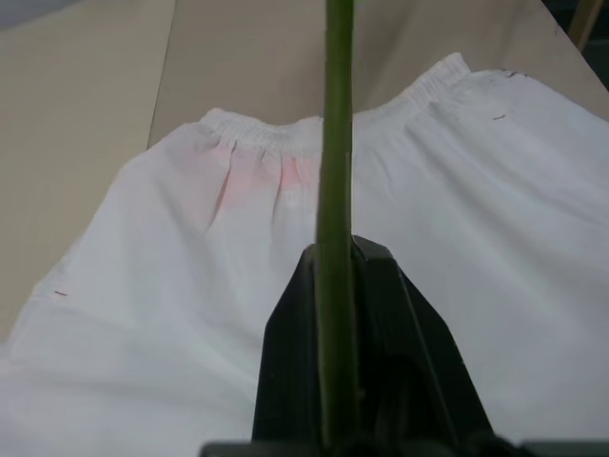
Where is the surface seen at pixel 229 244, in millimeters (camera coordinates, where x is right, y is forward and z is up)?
(-54, 276, -12)

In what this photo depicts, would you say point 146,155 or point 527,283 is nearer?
point 527,283

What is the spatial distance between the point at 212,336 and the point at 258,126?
18.4cm

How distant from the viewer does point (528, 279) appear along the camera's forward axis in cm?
21.2

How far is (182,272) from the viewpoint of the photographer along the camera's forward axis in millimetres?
277

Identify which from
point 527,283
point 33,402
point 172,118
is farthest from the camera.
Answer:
point 172,118

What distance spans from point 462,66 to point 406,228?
5.09 inches

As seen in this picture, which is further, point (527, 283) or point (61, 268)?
point (61, 268)

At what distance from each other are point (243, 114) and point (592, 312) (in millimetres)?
317

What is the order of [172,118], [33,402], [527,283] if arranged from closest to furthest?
[527,283], [33,402], [172,118]

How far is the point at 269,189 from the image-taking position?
0.290m

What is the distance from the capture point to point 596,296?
0.654 feet

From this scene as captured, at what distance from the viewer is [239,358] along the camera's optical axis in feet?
0.775

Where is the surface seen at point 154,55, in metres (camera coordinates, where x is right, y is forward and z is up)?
(-0.191, 0.480, 0.223)

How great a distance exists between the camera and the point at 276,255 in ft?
0.859

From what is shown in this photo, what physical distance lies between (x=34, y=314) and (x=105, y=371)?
4.21 inches

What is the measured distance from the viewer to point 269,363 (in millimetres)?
62

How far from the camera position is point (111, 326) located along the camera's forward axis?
280 mm

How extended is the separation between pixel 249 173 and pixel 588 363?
248mm

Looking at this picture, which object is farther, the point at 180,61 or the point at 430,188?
the point at 180,61

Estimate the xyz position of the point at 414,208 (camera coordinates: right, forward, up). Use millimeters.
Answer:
(74, 250, 14)

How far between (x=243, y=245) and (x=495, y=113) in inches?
7.74

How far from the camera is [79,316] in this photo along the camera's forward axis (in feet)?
0.977
